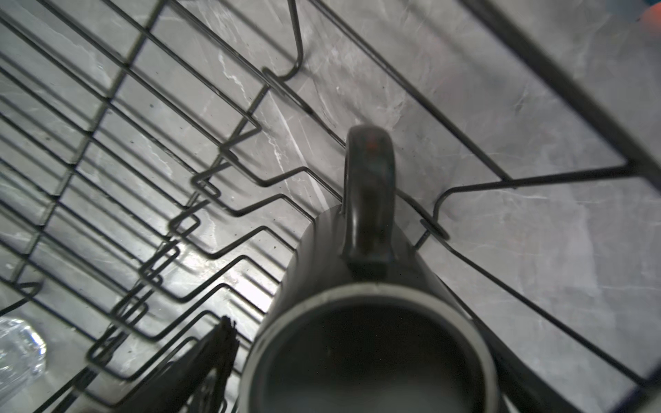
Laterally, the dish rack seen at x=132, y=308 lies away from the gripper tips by 0.179 m left.
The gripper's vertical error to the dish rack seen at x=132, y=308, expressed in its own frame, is 0.078 m down.
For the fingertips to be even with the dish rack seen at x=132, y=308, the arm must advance 0.075 m.
